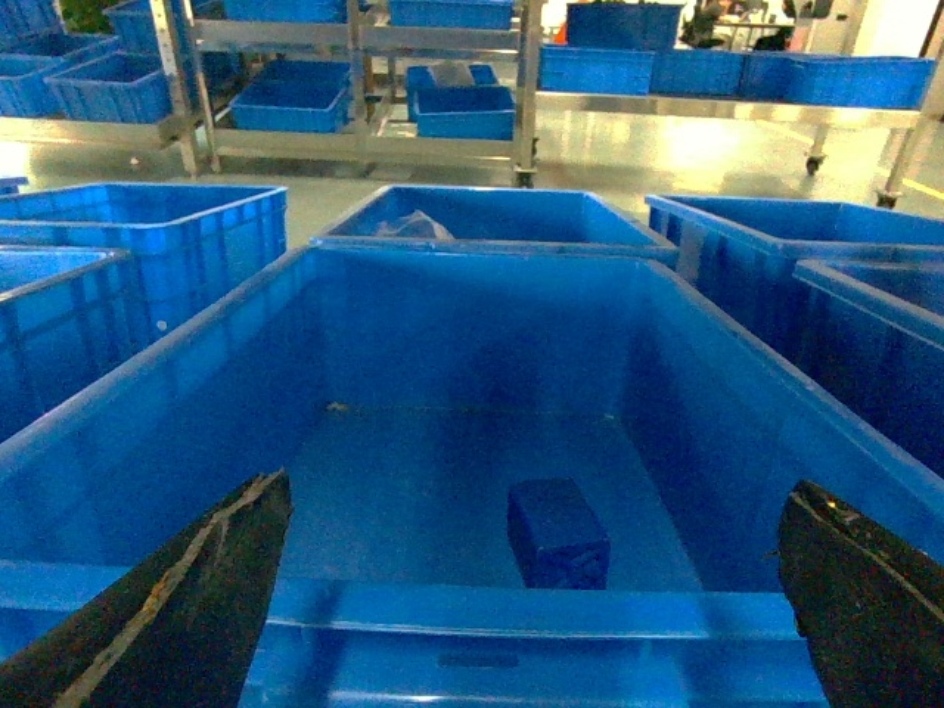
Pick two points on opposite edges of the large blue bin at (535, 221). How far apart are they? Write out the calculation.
Actual size: about 35.1 cm
Opposite edges: (353, 209), (652, 230)
Size in pixels = sqrt((652 - 353)^2 + (230 - 209)^2) = 300 px
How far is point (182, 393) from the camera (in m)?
0.296
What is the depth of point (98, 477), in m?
0.231
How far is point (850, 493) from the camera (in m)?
0.232
